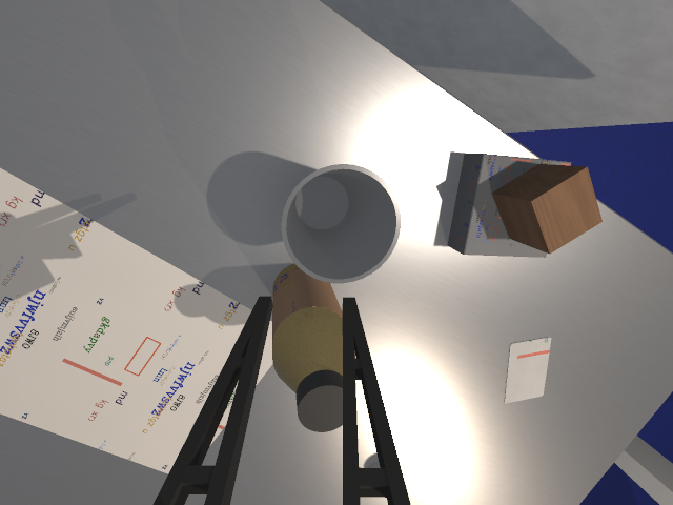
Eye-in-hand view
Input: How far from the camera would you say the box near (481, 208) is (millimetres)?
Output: It's roughly 305 mm from the lens.
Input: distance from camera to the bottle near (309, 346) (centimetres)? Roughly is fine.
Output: It's roughly 20 cm from the lens.
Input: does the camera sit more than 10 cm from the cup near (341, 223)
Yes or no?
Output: yes
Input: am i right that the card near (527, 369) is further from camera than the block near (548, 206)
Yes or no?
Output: yes
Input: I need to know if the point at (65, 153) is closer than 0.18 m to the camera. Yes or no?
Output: no
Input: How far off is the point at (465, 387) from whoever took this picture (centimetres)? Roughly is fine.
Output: I'd estimate 41 cm.
